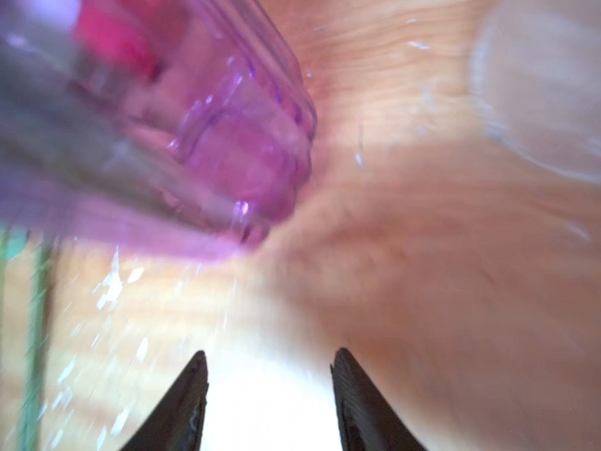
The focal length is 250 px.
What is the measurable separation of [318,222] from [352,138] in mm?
42

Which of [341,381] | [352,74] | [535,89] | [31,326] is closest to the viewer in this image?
[341,381]

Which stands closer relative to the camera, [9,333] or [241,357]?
[241,357]

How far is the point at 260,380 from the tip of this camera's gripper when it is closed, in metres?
0.045

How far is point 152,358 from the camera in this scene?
15.0 cm

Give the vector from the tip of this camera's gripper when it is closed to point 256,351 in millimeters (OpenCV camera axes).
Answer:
(-11, 14, 37)

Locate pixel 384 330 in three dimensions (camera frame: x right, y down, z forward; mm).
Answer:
(36, 43, 117)

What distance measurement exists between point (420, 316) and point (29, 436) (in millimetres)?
288

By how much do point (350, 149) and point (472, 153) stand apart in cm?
4.9

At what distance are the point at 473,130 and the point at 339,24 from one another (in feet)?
0.274

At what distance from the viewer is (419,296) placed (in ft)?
0.377

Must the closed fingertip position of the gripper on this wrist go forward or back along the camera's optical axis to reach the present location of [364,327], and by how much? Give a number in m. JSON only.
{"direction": "forward", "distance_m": 0.025}

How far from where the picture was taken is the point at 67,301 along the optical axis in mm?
176

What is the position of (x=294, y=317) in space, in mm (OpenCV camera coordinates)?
(-4, 43, 128)

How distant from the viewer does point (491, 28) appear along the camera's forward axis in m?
0.115

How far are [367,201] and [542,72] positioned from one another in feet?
0.258

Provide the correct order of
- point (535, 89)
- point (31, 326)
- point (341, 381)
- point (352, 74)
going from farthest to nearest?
1. point (31, 326)
2. point (352, 74)
3. point (535, 89)
4. point (341, 381)

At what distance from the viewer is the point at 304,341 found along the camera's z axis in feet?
0.414

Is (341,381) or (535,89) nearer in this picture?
(341,381)

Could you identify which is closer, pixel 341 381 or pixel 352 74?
pixel 341 381

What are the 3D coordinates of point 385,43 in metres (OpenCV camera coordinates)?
(0.041, -0.084, 0.127)

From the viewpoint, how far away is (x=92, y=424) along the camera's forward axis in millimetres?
159

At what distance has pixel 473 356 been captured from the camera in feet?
0.356

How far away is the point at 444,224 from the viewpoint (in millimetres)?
115

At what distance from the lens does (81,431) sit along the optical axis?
0.161 metres

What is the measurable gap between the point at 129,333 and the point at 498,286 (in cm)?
20.0

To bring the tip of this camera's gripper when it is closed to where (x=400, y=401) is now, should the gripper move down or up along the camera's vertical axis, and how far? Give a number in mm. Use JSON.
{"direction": "down", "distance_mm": 22}
